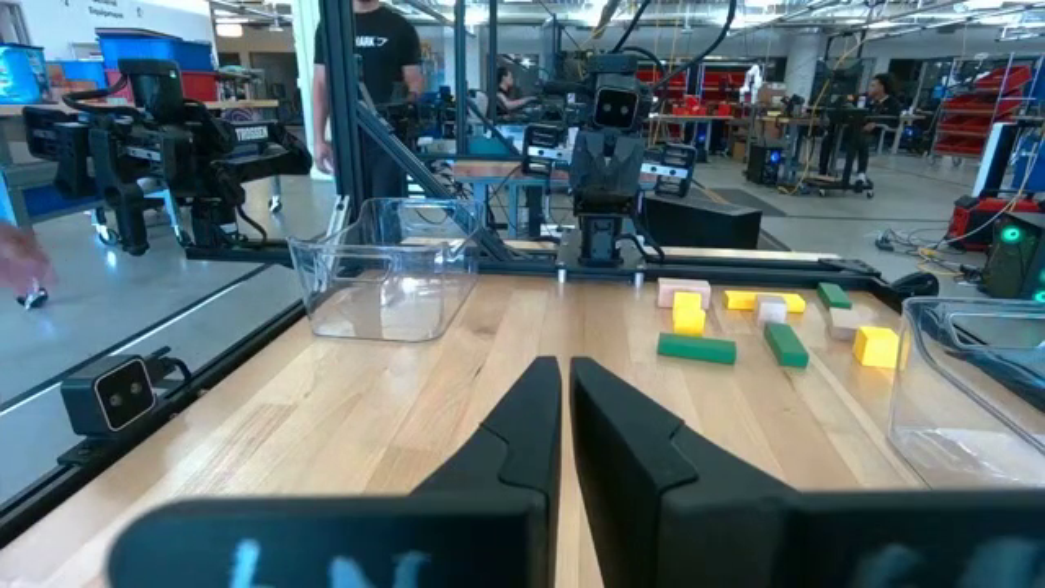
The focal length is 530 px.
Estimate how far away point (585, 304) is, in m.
0.651
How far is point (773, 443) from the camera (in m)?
0.390
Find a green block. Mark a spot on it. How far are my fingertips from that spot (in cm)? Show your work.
Where the fingertips would meet: pixel (571, 378), depth ≈ 10.9 cm
Green block: pixel (694, 348), depth ≈ 51.9 cm
Ahead = object depth - fingertip depth = 51.9 - 10.9 = 41.0 cm
Right of the fingertips ≈ 16.2 cm
Down from the fingertips ≈ 4.0 cm
Total distance = √(ahead² + right² + down²) = √(41.0² + 16.2² + 4.0²) = 44.3 cm
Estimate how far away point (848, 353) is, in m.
0.533
